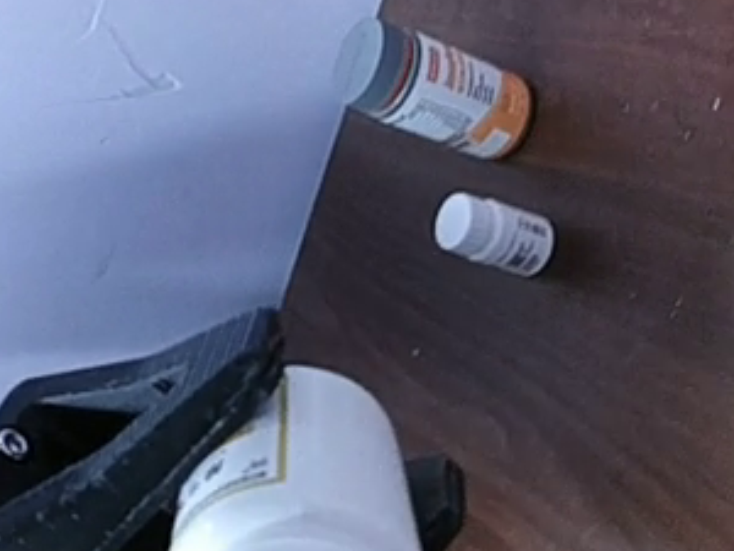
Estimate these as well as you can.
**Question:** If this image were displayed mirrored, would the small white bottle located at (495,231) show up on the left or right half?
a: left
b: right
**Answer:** a: left

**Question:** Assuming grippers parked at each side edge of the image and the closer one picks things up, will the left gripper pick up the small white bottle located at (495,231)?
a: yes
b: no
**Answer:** b: no

